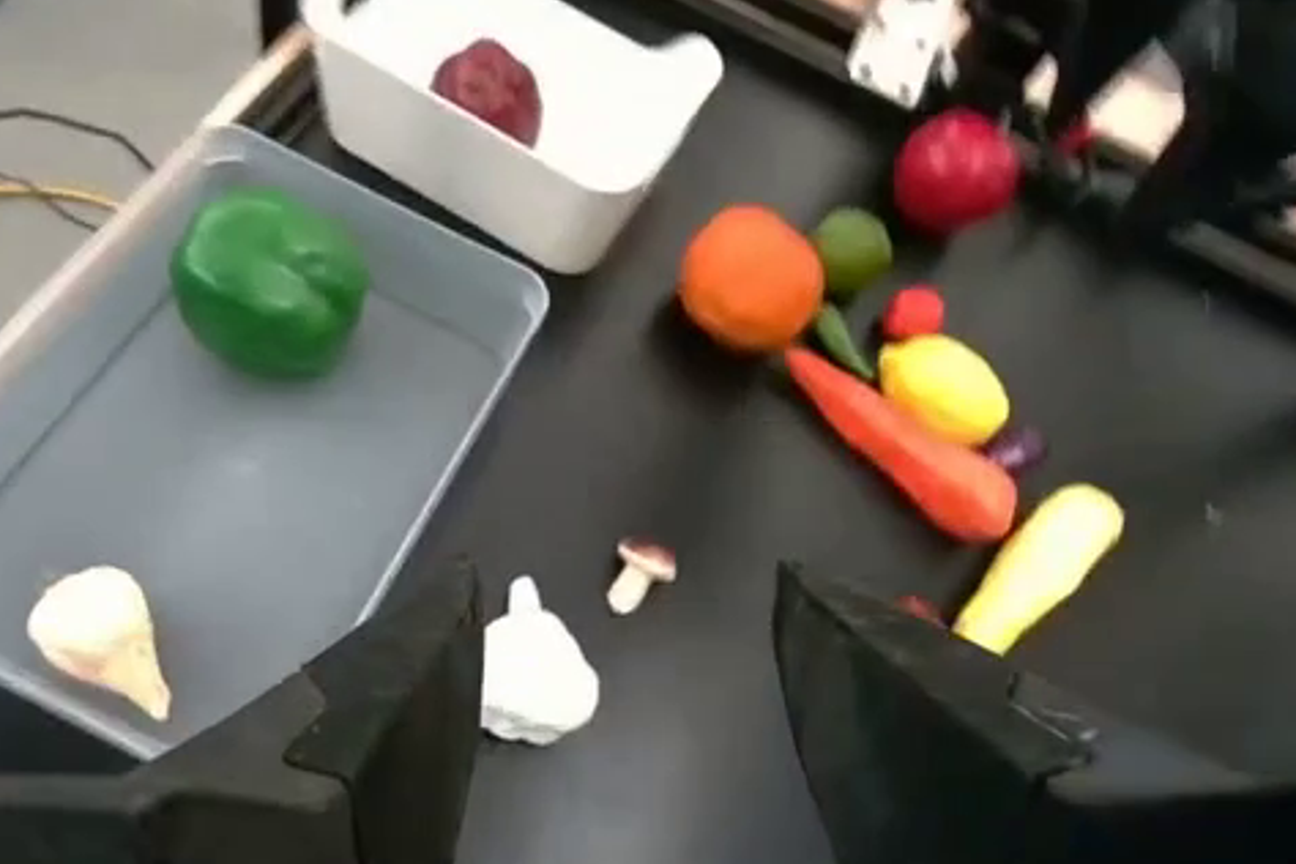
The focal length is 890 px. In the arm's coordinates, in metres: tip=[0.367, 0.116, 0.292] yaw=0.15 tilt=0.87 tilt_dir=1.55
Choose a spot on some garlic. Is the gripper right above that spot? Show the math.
Garlic: at (91, 627)
Spot straight below the gripper: (442, 830)
Error right in the image ≈ -0.142 m
Error up in the image ≈ 0.066 m
Image right, in the arm's axes = (cos(yaw), sin(yaw)) = (cos(0.15), sin(0.15)) = (0.989, 0.149)
Image up, in the arm's axes = (-sin(yaw), cos(yaw)) = (-0.149, 0.989)
Move = error right × image right + error up × image up = -0.142 × (0.989, 0.149) + 0.066 × (-0.149, 0.989) = (-0.150, 0.044) m
New position = tip + move = (0.367, 0.116) + (-0.150, 0.044) = (0.217, 0.160) m
Distance to move = √((-0.150)² + 0.044²) = 0.156 m
Lined up (within 0.02 m)? 0.156 ≥ 0.02, so no
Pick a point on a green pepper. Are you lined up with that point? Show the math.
Green pepper: at (266, 269)
Spot straight below the gripper: (442, 830)
Error right in the image ≈ -0.096 m
Error up in the image ≈ 0.217 m
Image right, in the arm's axes = (cos(yaw), sin(yaw)) = (cos(0.15), sin(0.15)) = (0.989, 0.149)
Image up, in the arm's axes = (-sin(yaw), cos(yaw)) = (-0.149, 0.989)
Move = error right × image right + error up × image up = -0.096 × (0.989, 0.149) + 0.217 × (-0.149, 0.989) = (-0.127, 0.200) m
New position = tip + move = (0.367, 0.116) + (-0.127, 0.200) = (0.240, 0.316) m
Distance to move = √((-0.127)² + 0.200²) = 0.237 m
Lined up (within 0.02 m)? 0.237 ≥ 0.02, so no
